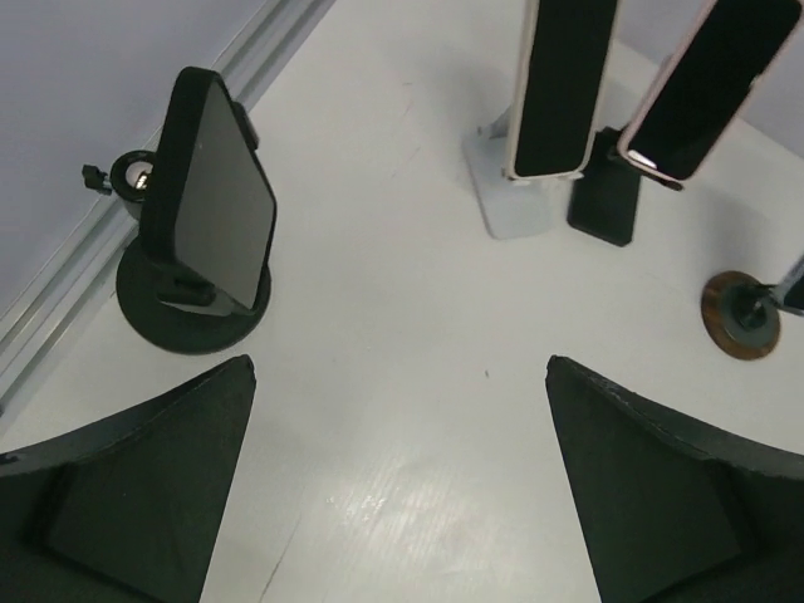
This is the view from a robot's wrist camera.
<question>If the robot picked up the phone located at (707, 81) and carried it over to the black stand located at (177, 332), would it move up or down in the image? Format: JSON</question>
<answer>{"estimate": "down"}</answer>
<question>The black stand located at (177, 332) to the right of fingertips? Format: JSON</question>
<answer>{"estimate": false}</answer>
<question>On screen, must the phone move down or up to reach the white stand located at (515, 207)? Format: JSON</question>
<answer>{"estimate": "down"}</answer>
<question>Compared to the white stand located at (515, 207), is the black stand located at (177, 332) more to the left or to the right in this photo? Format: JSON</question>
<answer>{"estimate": "left"}</answer>
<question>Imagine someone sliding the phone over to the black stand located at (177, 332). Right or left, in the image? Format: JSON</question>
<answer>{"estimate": "left"}</answer>
